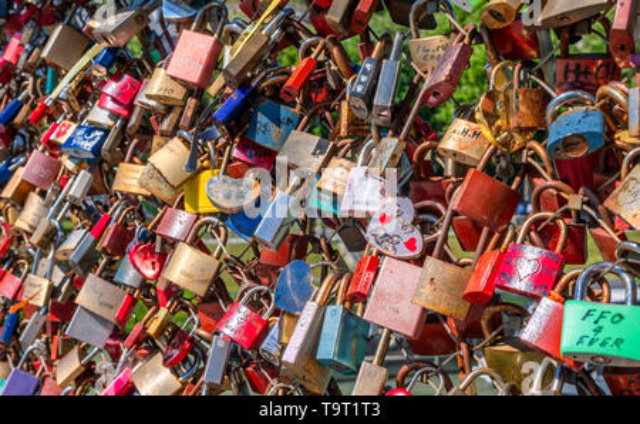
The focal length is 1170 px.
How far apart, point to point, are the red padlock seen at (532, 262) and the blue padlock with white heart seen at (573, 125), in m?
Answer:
0.092
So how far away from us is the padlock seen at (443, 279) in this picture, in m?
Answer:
0.801
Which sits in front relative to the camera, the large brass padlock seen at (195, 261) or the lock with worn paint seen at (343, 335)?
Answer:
lock with worn paint
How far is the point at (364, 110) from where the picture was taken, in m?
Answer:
0.873
